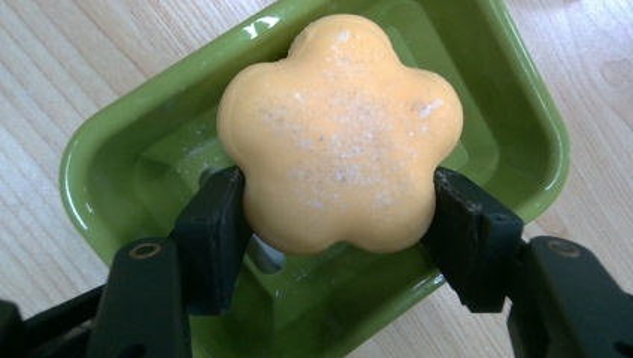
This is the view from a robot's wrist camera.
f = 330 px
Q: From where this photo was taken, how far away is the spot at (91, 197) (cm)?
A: 7.7cm
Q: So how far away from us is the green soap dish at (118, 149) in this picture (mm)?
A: 83mm
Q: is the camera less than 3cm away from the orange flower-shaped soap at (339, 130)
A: No
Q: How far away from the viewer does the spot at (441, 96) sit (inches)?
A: 3.0in
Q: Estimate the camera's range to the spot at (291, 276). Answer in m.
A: 0.114m
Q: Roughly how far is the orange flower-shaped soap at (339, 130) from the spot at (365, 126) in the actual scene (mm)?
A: 6mm
